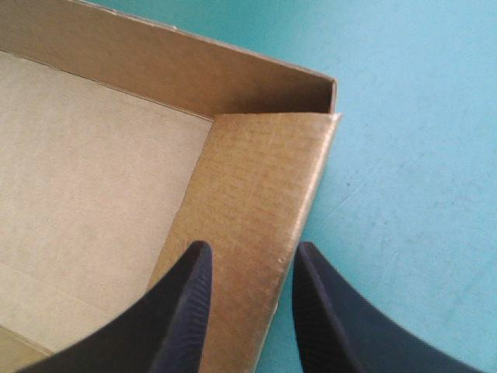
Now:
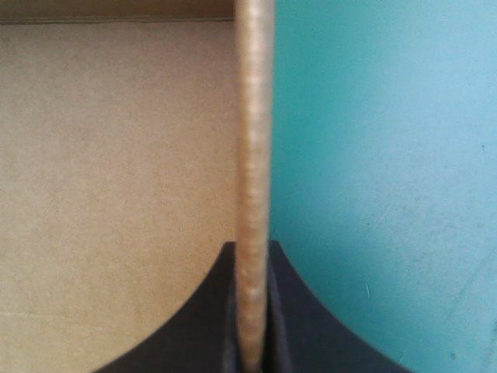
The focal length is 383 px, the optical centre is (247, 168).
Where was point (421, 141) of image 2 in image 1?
[432, 68]
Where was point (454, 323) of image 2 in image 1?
[450, 331]
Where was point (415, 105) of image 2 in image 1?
[428, 14]
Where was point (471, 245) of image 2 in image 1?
[485, 224]
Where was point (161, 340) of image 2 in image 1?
on the gripper
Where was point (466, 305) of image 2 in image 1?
[468, 307]
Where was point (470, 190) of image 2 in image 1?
[492, 148]
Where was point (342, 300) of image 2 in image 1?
hidden
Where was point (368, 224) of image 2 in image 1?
[344, 183]
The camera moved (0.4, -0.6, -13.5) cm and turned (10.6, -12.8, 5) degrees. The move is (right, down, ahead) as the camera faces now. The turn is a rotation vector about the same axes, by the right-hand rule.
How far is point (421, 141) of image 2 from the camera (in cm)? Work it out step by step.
Same point in image 1: (432, 68)
Lens distortion: small
Without the rotation = (432, 68) rotated by (-10.6, 12.8, -5) degrees = (535, 111)
Parallax in x = 535 - 421 = 114 px
Pixels from centre = 535 - 247 = 288 px
Depth = (focal length * move right - pixels from centre * move ahead) / parallax = (383 * 0.4 - 288 * (-13.5)) / 114 = (153.2 - (-3888)) / 114 = 4041.2 / 114 = 35.4 cm
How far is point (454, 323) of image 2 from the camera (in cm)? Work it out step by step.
Same point in image 1: (450, 331)
Lens distortion: small
Without the rotation = (450, 331) rotated by (-10.6, 12.8, -5) degrees = (633, 435)
Parallax in x = 633 - 454 = 179 px
Pixels from centre = 633 - 247 = 386 px
Depth = (focal length * move right - pixels from centre * move ahead) / parallax = (383 * 0.4 - 386 * (-13.5)) / 179 = (153.2 - (-5211)) / 179 = 5364.2 / 179 = 30.0 cm
